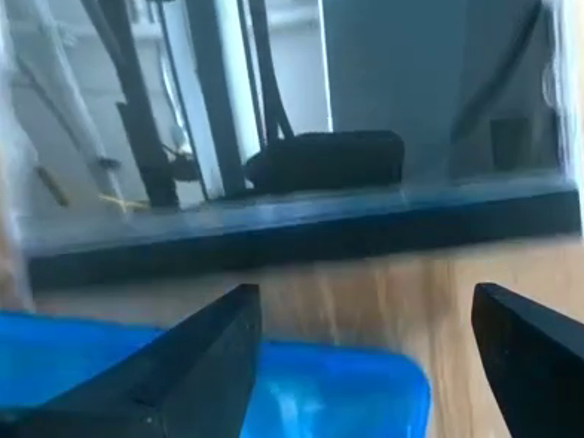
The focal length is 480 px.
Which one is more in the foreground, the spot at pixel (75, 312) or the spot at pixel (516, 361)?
The spot at pixel (516, 361) sits closer.
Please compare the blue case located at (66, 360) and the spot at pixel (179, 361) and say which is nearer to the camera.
It's the spot at pixel (179, 361).
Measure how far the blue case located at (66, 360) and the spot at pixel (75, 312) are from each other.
Best guess: 0.4 in.
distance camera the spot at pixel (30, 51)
Roughly 4.2 in.
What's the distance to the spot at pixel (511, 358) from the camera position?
3.3 in.
